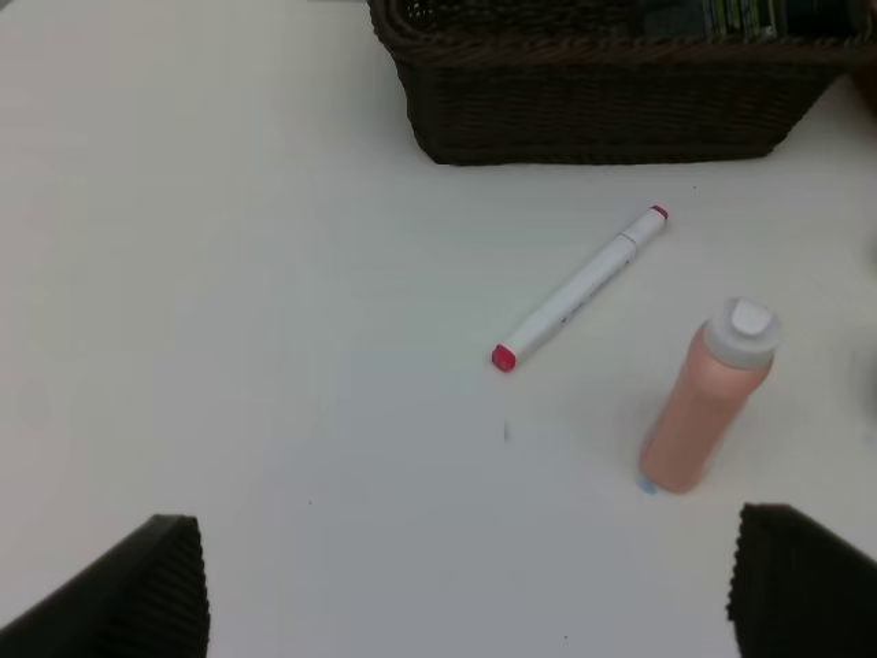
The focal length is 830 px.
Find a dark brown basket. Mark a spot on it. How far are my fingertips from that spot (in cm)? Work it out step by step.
Where the fingertips would meet: pixel (468, 536), depth: about 12.4 cm
Dark brown basket: pixel (513, 81), depth: about 44.6 cm
Ahead = object depth - fingertip depth = 44.6 - 12.4 = 32.2 cm
Right of the fingertips: about 3.2 cm
Down from the fingertips: about -16.5 cm
Distance = sqrt(ahead^2 + right^2 + down^2) = sqrt(32.2^2 + 3.2^2 + (-16.5)^2) = 36.3 cm
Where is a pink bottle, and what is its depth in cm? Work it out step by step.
Pixel: (729, 362)
Opposite edges: (678, 376), (737, 413)
Size in the image = sqrt((737 - 678)^2 + (413 - 376)^2) = 70 px
True size: about 2.8 cm
Depth = focal length * true size / size in the image = 830 * 2.8 / 70 = 33.2 cm
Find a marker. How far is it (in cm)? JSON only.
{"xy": [567, 300], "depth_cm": 45.5}
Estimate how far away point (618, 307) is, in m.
0.465
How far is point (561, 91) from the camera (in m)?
0.461
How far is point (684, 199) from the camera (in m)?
0.513
